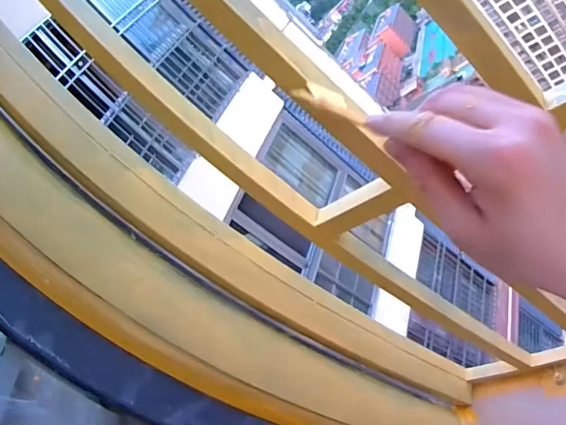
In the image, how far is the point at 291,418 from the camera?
473 mm

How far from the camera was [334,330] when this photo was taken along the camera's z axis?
1.856 ft

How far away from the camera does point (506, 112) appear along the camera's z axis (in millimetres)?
192

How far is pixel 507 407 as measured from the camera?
581 mm

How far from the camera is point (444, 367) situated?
66.2cm

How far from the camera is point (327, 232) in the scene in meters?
0.443
